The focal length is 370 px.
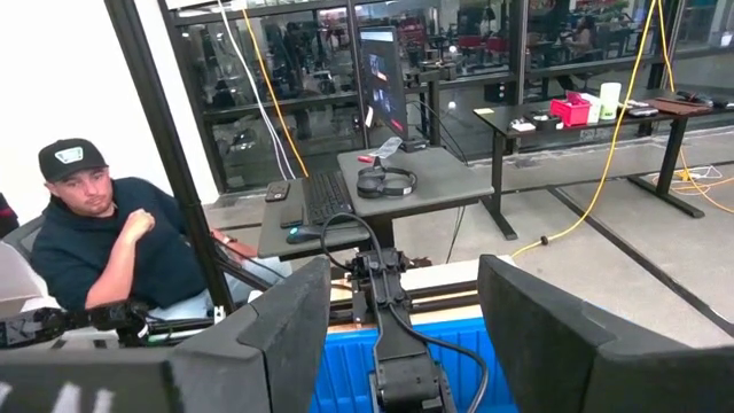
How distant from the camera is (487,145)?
3.992 metres

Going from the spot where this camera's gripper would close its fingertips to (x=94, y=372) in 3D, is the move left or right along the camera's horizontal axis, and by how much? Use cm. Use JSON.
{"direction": "left", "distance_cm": 3.7}

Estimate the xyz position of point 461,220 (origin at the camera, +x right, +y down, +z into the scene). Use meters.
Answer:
(0.717, 0.117, 3.063)

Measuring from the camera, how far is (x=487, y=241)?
9.029 feet

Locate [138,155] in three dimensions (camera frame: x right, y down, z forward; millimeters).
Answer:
(-1861, -403, 2899)

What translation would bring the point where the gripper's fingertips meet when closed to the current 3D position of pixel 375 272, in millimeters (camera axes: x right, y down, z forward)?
(-9, 77, 434)

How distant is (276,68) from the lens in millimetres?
3638

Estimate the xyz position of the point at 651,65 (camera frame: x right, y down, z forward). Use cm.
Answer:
(280.4, -142.2, 371.4)

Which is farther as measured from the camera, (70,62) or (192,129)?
(192,129)

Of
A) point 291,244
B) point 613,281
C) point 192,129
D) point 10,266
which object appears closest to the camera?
point 291,244

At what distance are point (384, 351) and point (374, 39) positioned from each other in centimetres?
111.2

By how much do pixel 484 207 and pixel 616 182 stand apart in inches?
50.49

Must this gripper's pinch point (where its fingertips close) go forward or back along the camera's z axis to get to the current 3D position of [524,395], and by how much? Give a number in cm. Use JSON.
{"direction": "back", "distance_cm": 2.9}

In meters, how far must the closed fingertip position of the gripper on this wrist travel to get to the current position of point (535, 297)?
0.040

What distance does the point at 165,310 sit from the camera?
1435 millimetres

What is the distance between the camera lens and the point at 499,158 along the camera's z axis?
281.7cm

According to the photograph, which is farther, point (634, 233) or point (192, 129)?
point (192, 129)

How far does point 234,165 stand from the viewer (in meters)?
3.930

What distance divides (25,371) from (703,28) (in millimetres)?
5329

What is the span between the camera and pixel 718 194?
9.709 feet

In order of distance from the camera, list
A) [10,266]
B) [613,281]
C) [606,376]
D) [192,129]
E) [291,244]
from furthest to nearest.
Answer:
[192,129], [10,266], [613,281], [291,244], [606,376]

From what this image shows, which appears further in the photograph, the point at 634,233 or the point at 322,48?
the point at 322,48

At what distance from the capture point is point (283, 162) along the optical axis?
3.826 m

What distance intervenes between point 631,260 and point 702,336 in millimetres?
638

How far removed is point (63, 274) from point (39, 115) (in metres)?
1.935

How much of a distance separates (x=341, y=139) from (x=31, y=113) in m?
2.407

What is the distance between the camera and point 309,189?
1492 millimetres
